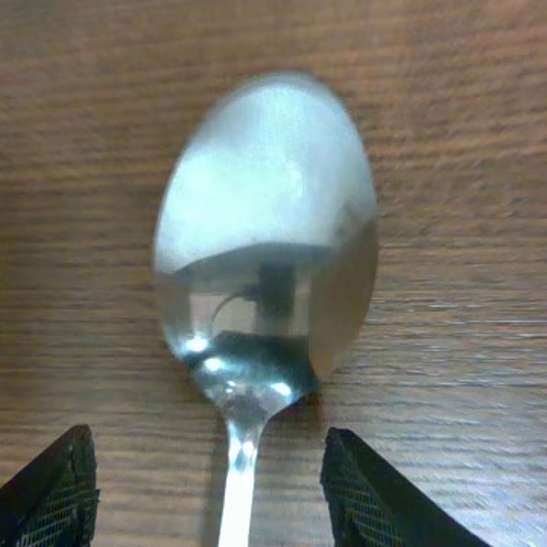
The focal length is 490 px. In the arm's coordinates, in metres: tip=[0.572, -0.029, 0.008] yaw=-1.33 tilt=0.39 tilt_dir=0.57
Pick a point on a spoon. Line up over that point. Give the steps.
Spoon: pixel (266, 222)
Spot straight below the gripper: (214, 426)
Error right in the picture ≈ 0.011 m
Error up in the picture ≈ 0.044 m
Picture right, in the arm's axes = (cos(yaw), sin(yaw)) = (cos(-1.33), sin(-1.33)) = (0.238, -0.971)
Picture up, in the arm's axes = (-sin(yaw), cos(yaw)) = (0.971, 0.238)
Move = error right * picture right + error up * picture up = 0.011 * (0.238, -0.971) + 0.044 * (0.971, 0.238) = (0.045, 0.000) m
New position = tip + move = (0.572, -0.029) + (0.045, 0.000) = (0.617, -0.029) m
Distance to move = sqrt(0.045^2 + 0.000^2) = 0.045 m
Lined up before the move (within 0.02 m)? 0.045 >= 0.02, so no
